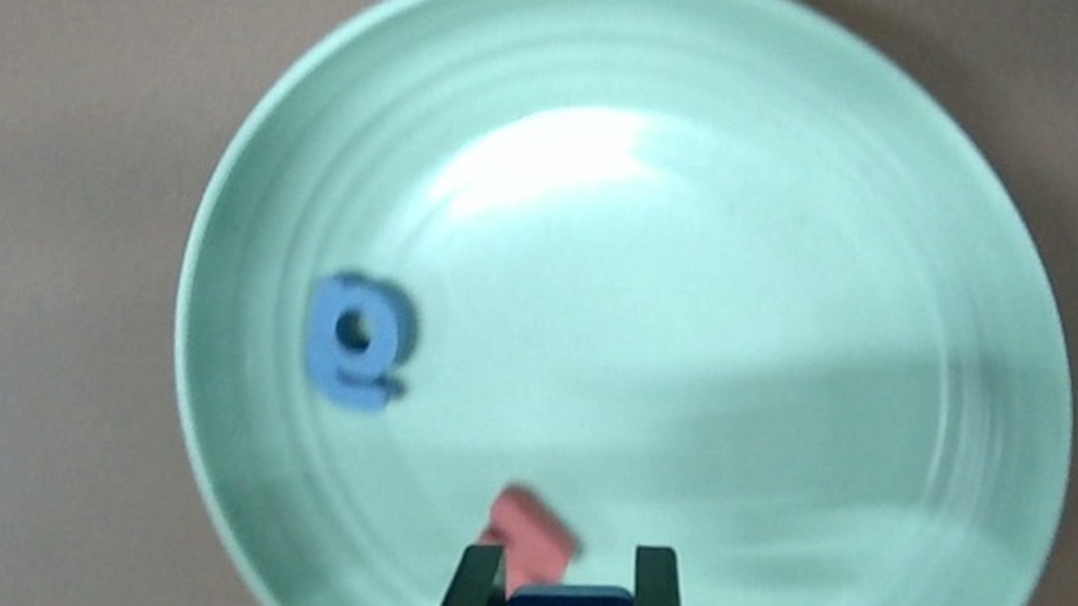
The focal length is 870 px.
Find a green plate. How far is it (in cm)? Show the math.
Position in the image: (728, 290)
Edges: (181, 293), (1064, 349)
Span in pixels = √((1064 - 181)² + (349 - 293)²) = 885 px
Actual span ≈ 19.0 cm
Depth = focal length · actual span / span in pixels = 870 · 19.0 / 885 = 18.7 cm
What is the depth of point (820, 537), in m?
0.21
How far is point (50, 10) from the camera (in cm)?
21.8
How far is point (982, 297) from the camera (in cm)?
17.2
